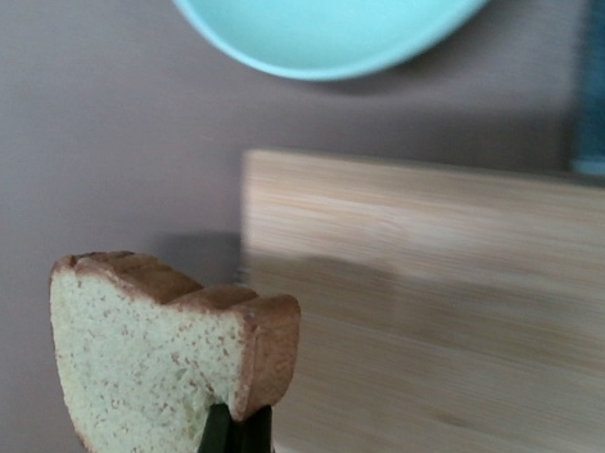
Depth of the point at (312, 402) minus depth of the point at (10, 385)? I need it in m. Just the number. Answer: -0.148
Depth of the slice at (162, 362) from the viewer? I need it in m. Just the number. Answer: 0.159
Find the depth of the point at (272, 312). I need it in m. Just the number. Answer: 0.143
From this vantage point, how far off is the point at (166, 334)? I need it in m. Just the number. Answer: 0.156
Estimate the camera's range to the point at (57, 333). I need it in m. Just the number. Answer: 0.196
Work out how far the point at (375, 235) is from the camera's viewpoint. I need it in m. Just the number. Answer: 0.212
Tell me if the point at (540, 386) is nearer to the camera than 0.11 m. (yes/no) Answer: no
